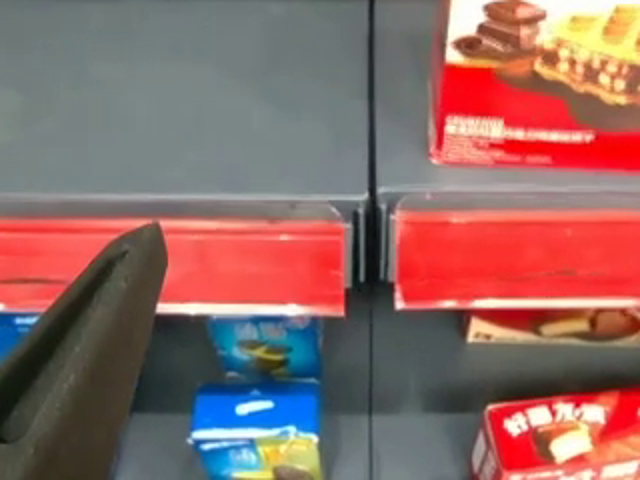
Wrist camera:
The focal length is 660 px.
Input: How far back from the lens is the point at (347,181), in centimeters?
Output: About 27.4 cm.
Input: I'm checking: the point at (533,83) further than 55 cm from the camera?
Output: No
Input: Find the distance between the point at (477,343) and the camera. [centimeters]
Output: 67.3 cm or so.
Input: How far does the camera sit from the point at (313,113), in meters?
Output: I'd say 0.301 m.
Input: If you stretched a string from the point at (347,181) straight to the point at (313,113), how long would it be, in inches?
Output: Roughly 1.8 in in a straight line.
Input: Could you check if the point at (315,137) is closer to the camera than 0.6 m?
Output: Yes
